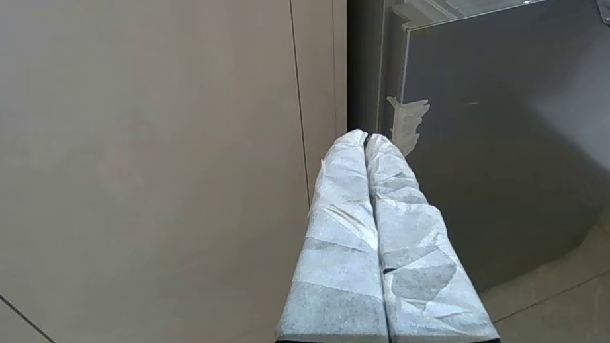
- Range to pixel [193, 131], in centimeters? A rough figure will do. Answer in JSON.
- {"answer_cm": 52}
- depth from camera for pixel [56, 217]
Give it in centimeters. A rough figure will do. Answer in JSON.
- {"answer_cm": 54}
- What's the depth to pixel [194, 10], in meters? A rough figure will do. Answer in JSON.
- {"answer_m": 0.43}
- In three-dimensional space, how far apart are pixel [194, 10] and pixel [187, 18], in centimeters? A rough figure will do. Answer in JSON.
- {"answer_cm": 1}
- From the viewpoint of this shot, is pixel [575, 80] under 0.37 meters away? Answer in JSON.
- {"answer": false}
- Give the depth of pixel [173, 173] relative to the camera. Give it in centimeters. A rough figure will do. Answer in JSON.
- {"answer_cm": 56}
